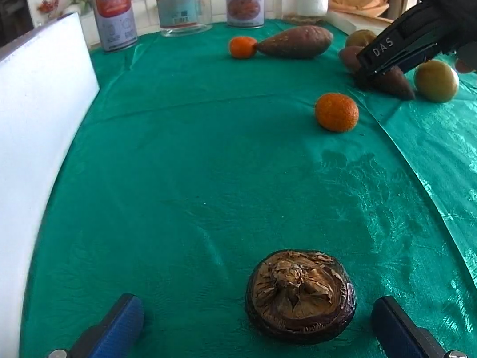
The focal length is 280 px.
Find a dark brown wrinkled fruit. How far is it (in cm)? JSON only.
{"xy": [299, 298], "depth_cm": 9.3}
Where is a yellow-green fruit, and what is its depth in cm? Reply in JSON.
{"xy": [435, 79], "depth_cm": 21.2}
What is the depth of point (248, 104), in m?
0.211
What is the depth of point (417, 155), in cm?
17.8
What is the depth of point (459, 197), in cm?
15.4
